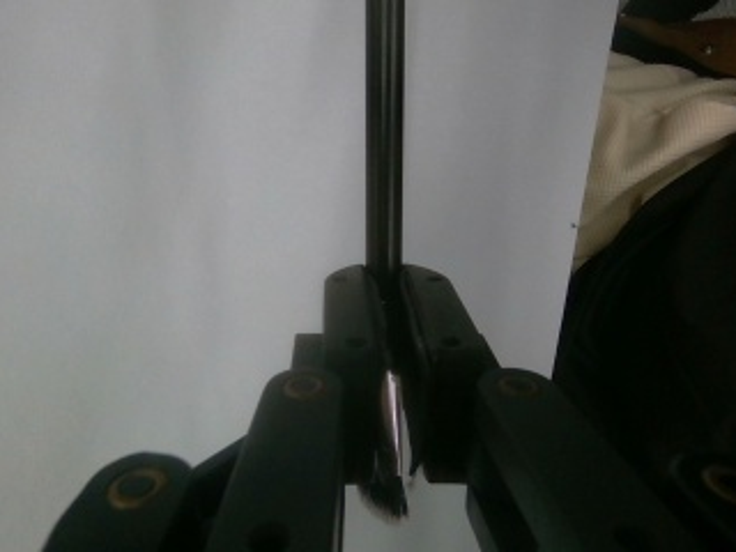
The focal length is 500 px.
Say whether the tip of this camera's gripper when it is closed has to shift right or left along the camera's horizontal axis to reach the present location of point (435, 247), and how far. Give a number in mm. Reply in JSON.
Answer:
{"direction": "right", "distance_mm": 24}

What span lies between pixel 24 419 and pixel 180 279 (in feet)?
0.234

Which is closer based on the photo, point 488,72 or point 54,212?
point 54,212

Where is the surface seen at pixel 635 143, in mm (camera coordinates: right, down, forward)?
(143, -71, 276)

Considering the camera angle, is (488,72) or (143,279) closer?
(143,279)

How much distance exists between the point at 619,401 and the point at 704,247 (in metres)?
0.089

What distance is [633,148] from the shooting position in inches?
10.83

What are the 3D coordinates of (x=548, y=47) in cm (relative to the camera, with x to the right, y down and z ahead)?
(7.5, -9.6, 21.3)

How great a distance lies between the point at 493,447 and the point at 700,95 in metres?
0.328

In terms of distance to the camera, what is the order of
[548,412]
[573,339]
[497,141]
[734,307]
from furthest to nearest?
[573,339] → [734,307] → [497,141] → [548,412]

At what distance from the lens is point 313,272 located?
7.39 inches

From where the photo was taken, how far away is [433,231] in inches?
7.80

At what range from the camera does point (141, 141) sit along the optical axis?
176 mm

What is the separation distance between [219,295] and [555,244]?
135 millimetres

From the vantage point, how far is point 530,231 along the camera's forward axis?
206mm

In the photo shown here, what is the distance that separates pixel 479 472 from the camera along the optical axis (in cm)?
7.4

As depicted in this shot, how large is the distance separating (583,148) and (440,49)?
0.072 metres

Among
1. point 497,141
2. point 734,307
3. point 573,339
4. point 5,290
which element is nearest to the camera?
point 5,290

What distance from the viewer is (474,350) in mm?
80

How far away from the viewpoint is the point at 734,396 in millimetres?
235

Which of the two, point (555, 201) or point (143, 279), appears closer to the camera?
point (143, 279)

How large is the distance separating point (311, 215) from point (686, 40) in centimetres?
32.1

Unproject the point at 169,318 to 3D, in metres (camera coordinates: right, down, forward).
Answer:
(-0.072, 0.015, 0.176)

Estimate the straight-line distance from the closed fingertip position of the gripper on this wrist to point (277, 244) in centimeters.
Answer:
8.2

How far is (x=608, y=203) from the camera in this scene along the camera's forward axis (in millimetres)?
280

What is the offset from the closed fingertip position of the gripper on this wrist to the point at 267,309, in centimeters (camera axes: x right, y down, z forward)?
(-4.0, 0.5, 6.9)

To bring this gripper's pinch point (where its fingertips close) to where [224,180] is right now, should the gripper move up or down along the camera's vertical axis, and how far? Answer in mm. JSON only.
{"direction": "up", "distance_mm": 43}
